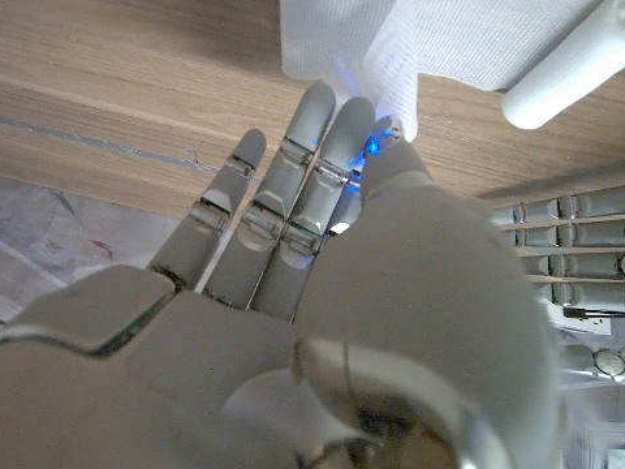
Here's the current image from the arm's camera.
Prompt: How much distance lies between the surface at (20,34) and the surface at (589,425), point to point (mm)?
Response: 1041

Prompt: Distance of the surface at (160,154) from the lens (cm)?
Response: 32.2

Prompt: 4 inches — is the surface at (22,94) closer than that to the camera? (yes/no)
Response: No.

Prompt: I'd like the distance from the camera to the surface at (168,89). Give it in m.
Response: 0.220

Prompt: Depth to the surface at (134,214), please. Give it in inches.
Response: 21.6

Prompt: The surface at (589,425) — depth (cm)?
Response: 66.2

